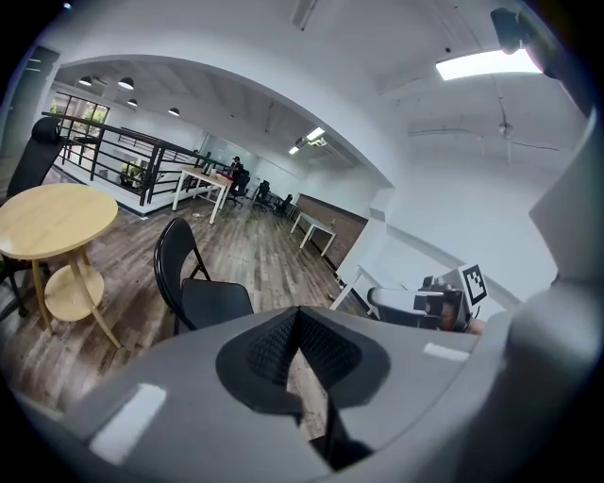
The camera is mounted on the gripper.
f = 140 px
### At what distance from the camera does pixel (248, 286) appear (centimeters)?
149.1 cm, roughly.

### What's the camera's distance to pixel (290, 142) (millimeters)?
Estimated at 5974 mm.

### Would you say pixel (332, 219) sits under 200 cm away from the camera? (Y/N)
N.

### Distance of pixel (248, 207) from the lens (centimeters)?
About 501.5 cm.

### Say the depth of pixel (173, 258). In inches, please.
About 14.9 in from the camera.

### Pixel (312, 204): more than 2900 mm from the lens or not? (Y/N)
Y.

